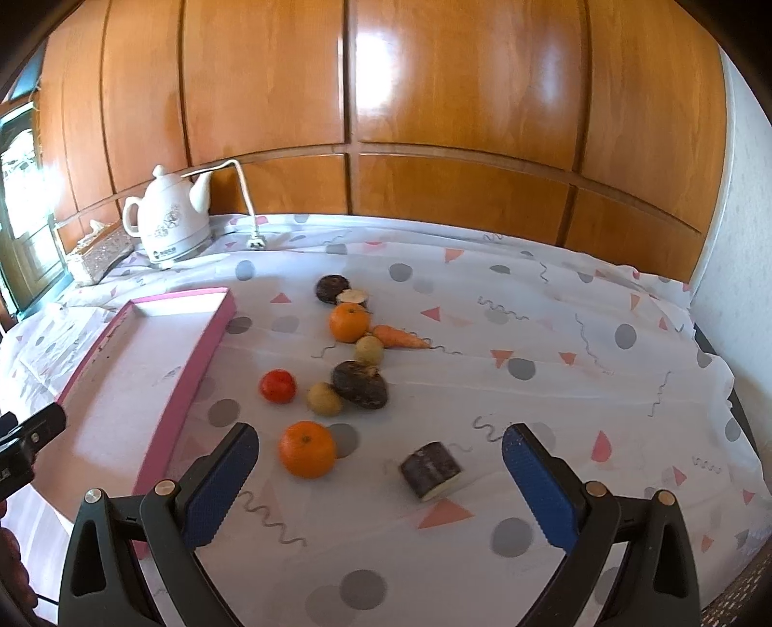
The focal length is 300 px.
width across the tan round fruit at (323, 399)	3.0 cm
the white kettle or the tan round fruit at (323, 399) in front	the tan round fruit
